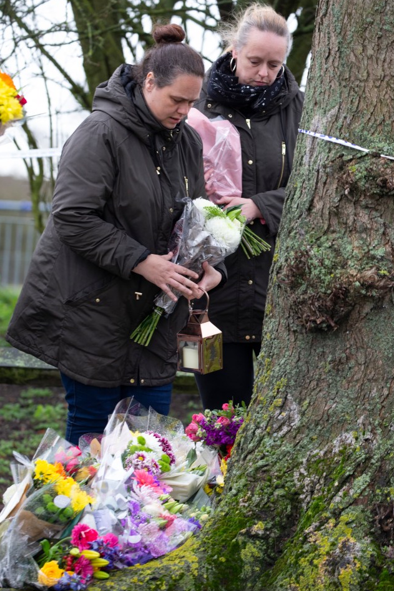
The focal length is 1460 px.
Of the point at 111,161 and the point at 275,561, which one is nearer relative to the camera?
the point at 275,561

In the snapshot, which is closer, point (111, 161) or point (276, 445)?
point (276, 445)

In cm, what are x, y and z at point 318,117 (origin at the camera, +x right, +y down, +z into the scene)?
(36, -53, 439)

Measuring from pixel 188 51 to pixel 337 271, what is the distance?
1.38m

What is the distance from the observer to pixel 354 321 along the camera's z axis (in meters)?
4.20

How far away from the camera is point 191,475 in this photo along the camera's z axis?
4.77 metres

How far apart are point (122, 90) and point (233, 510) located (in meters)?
1.84

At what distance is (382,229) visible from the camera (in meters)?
4.18

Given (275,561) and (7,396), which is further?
(7,396)

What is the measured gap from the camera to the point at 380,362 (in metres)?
4.17

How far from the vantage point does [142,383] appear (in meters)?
5.58

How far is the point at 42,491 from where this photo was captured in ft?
13.0

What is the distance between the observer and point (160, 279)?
16.9 ft

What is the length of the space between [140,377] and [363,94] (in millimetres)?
1795

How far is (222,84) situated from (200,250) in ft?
2.97

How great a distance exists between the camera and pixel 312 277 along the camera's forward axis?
4.18 m

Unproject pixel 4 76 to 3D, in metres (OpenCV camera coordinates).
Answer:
(-0.71, -0.80, 5.36)

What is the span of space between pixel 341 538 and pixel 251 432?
0.67m

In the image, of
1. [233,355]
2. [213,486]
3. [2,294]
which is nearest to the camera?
[213,486]

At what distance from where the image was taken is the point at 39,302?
5387mm

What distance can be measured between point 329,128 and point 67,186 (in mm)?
1164

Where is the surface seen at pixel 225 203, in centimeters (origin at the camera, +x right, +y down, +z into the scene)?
(12, -38, 597)

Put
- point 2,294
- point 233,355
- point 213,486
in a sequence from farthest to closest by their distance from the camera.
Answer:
1. point 2,294
2. point 233,355
3. point 213,486
